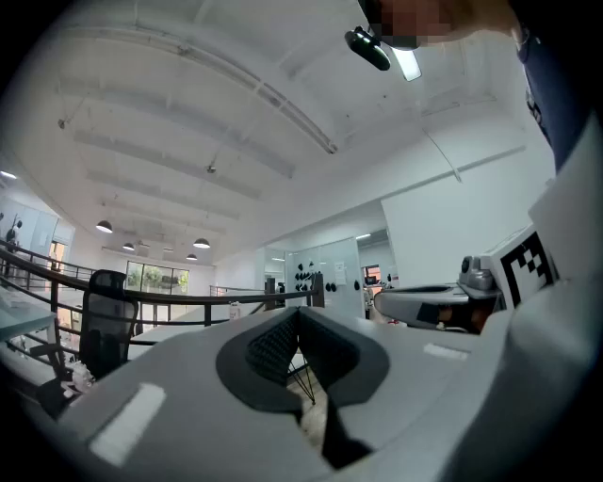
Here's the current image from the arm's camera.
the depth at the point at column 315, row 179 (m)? 2.846 m.
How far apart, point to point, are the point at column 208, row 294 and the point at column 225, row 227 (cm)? 350.6 cm.
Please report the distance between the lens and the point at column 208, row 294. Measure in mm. 6099 mm.
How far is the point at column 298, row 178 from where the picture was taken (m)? 3.247 m.
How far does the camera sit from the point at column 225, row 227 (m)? 5.794 m.
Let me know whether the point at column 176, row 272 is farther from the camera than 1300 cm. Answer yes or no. No.
